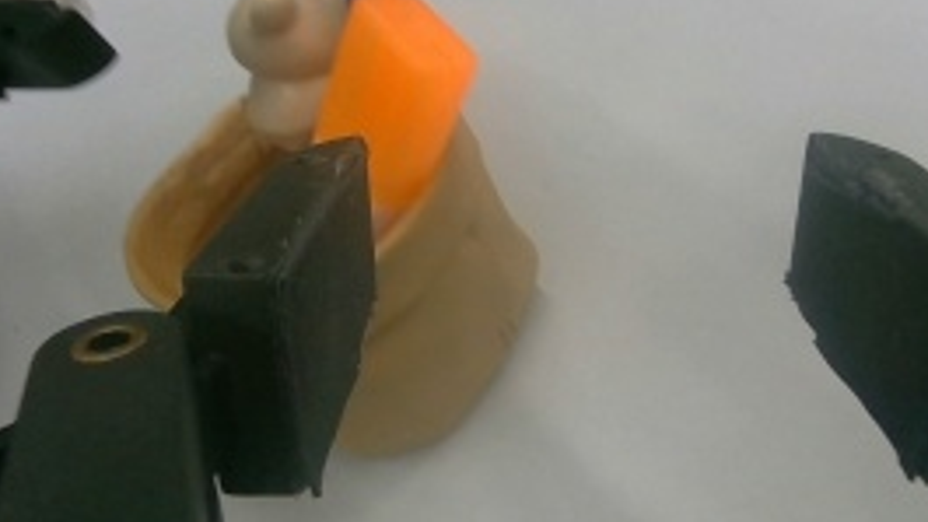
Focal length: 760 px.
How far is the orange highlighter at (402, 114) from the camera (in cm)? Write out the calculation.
True span ≈ 2.6 cm
Endpoints: (328, 90), (454, 132)
Apparent span = √((454 − 328)² + (132 − 90)²) = 133 px
Distance = focal length × true span / apparent span = 760 × 2.6 / 133 = 14.9 cm
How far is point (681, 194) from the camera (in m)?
0.24
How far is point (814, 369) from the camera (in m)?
0.20
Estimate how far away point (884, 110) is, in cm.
24.7
